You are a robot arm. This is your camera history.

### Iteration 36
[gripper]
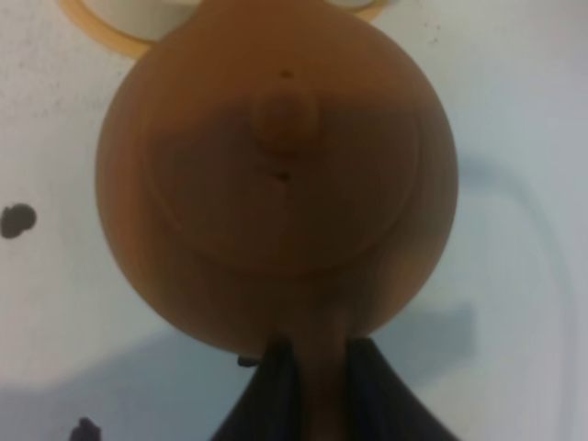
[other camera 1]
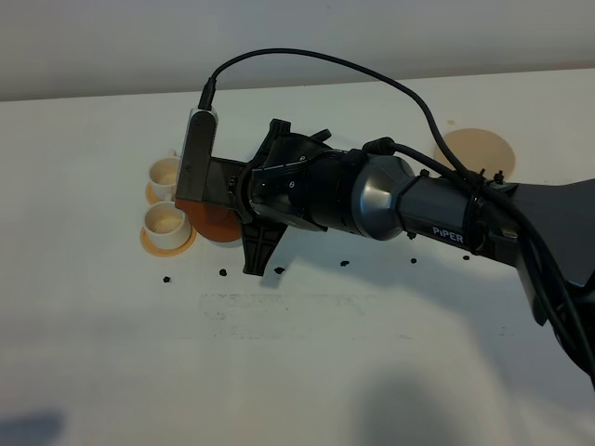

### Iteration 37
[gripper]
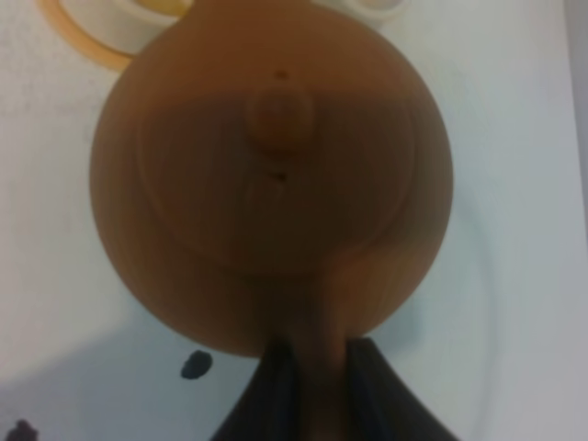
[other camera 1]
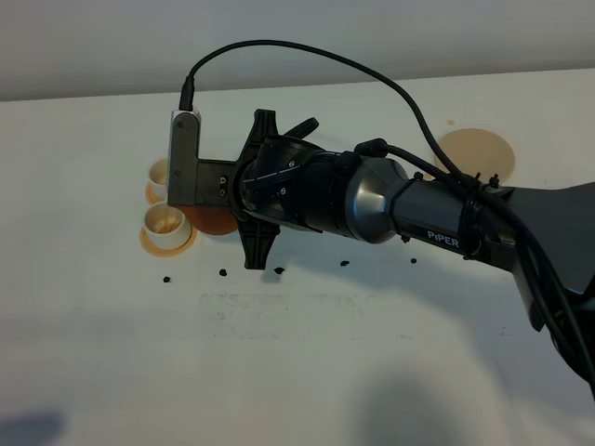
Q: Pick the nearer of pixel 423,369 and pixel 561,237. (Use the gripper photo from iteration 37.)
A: pixel 423,369
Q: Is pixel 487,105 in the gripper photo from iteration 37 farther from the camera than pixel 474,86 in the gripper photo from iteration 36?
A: Yes
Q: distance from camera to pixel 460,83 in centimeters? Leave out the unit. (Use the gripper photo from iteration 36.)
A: 24.8
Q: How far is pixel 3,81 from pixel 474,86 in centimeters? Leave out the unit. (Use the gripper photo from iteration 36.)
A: 18.8
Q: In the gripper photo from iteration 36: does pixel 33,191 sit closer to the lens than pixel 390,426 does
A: No
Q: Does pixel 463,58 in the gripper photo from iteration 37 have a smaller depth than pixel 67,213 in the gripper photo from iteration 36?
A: No
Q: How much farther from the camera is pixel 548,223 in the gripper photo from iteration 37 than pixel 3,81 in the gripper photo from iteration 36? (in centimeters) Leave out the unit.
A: 14.9
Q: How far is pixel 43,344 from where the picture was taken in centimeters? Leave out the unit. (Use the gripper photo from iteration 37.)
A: 17.8
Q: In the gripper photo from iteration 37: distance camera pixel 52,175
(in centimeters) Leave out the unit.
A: 17.8
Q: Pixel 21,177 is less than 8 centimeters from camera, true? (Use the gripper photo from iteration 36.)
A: No
